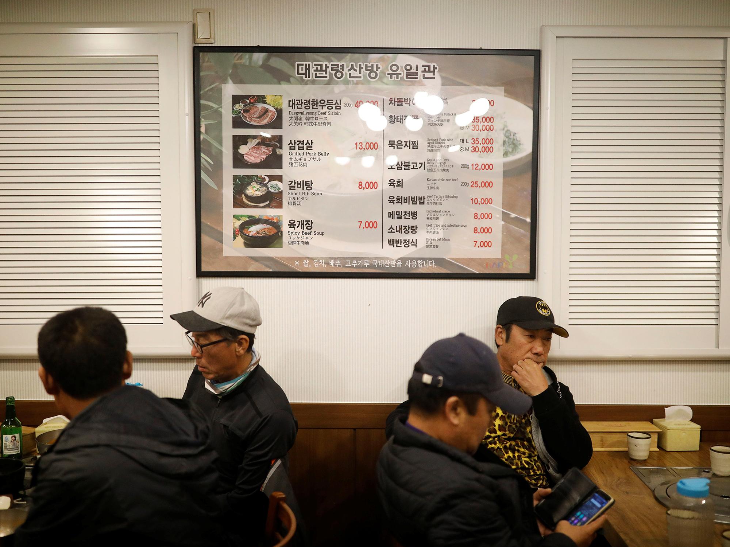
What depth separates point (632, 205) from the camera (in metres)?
2.54

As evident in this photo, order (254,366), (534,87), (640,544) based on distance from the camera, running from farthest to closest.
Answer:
(534,87) → (254,366) → (640,544)

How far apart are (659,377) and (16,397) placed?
10.7 ft

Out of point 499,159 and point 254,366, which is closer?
point 254,366

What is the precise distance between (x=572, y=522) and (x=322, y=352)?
1340 mm

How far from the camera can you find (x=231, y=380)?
197cm

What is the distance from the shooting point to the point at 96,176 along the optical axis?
2544 mm

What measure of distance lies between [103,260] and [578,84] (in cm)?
250

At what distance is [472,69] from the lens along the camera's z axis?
2480mm

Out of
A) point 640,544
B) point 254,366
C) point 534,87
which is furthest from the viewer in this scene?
point 534,87

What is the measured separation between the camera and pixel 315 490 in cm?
254

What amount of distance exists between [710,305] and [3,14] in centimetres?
381

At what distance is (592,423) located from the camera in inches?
97.6

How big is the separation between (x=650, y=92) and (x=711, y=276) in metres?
0.97

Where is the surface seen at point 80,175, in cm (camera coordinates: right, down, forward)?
(-141, -48, 255)

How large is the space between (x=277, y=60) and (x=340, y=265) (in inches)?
40.9

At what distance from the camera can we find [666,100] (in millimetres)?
2518

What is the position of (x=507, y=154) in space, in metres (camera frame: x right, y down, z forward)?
(0.70, -0.58, 2.50)

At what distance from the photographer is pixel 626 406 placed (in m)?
2.58

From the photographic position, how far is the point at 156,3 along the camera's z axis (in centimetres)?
252

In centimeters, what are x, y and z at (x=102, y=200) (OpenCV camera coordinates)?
(-130, -36, 255)

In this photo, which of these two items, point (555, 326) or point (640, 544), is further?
point (555, 326)

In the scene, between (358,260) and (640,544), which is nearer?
(640,544)
